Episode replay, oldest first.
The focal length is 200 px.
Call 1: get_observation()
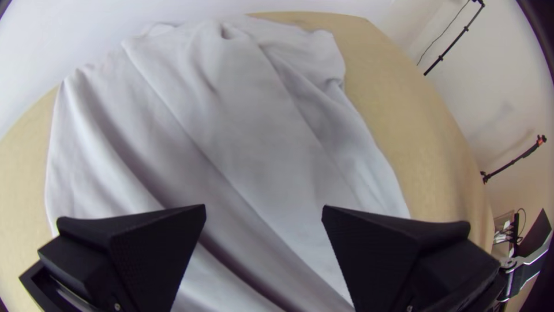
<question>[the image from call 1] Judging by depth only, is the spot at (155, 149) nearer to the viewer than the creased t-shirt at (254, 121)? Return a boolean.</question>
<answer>True</answer>
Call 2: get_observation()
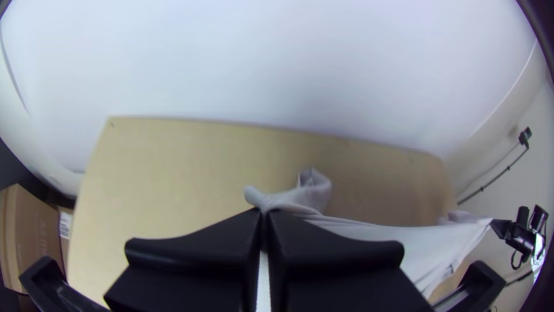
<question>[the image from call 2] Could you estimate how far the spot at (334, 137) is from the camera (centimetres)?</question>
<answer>50.1 cm</answer>
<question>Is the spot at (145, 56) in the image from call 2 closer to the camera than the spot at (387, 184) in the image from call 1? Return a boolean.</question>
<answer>False</answer>
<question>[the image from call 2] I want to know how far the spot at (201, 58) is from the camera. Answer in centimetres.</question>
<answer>29.9 cm</answer>
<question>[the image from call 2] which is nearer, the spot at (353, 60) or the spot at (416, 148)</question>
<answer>The spot at (353, 60)</answer>
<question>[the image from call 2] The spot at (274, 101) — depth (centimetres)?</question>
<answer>40.6 cm</answer>
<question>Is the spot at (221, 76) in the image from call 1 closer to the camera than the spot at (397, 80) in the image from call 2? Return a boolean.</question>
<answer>True</answer>
